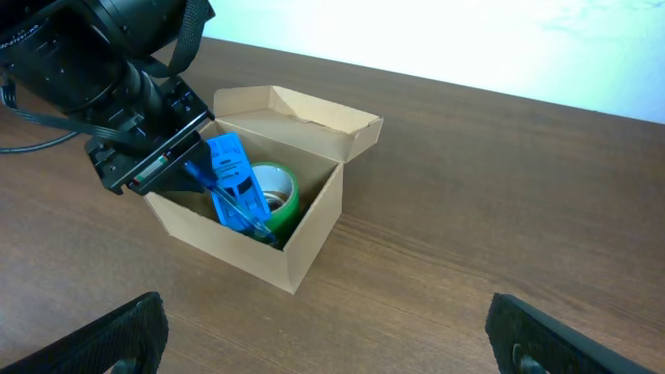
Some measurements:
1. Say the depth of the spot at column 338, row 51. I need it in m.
The camera is 0.734 m from the spot at column 338, row 51.
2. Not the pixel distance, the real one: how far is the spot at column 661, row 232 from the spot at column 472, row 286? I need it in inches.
~11.3 in
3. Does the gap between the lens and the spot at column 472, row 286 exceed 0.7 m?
nope
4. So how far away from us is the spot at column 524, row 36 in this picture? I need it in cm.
58.6 cm, roughly.
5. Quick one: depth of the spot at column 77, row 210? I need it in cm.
The depth is 47.9 cm.
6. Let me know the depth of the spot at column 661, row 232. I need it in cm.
45.3 cm from the camera.
